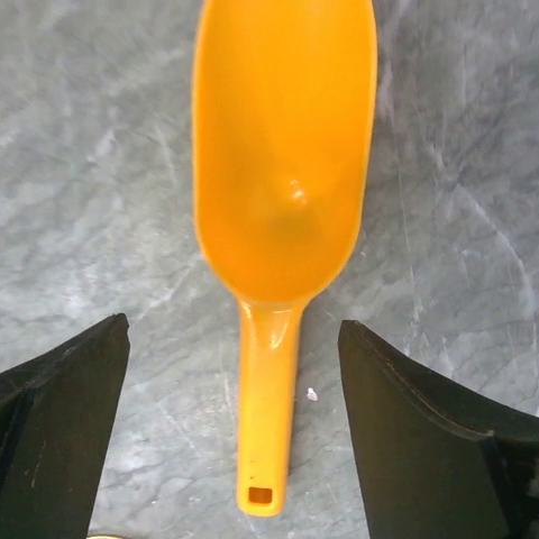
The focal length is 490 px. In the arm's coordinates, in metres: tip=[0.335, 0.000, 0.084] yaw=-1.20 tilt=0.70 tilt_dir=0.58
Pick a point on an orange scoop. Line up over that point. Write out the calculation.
Orange scoop: at (284, 168)
Going straight down, the gripper lands at: (248, 304)
Gap right in the picture ≈ 0.012 m
Gap up in the picture ≈ 0.048 m
Picture right, in the arm's axes = (cos(yaw), sin(yaw)) = (cos(-1.20), sin(-1.20)) = (0.362, -0.932)
Picture up, in the arm's axes = (-sin(yaw), cos(yaw)) = (0.932, 0.362)
Move = gap right * picture right + gap up * picture up = 0.012 * (0.362, -0.932) + 0.048 * (0.932, 0.362) = (0.049, 0.006) m
Goal = tip + move = (0.335, 0.000) + (0.049, 0.006) = (0.384, 0.006) m
Distance to move = sqrt(0.049^2 + 0.006^2) = 0.049 m
Lined up before moving (within 0.02 m)? 0.049 >= 0.02, so no
